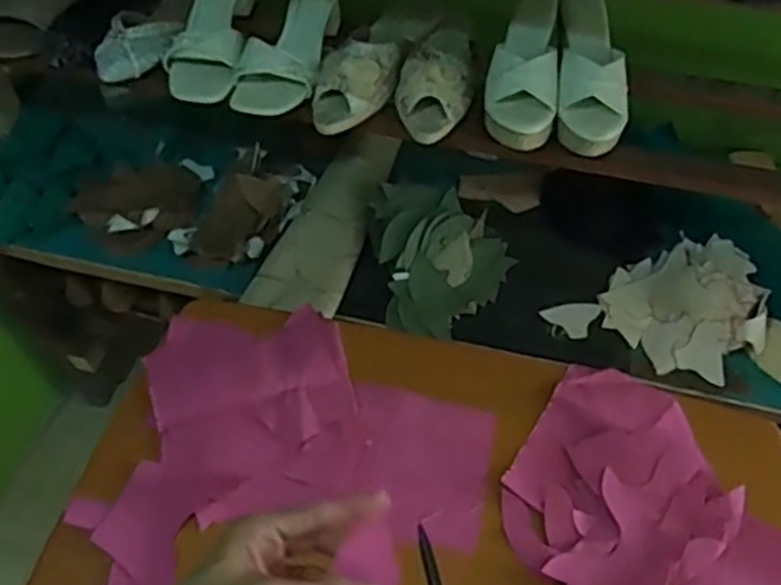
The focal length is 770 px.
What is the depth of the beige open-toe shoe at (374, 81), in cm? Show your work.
Opposite edges: (399, 12), (322, 134)
True size across the view ≈ 18.0 cm
Size in pixels = √((399 - 322)² + (134 - 12)²) = 144 px
Distance = focal length · true size / size in pixels = 770 · 18.0 / 144 = 96.2 cm
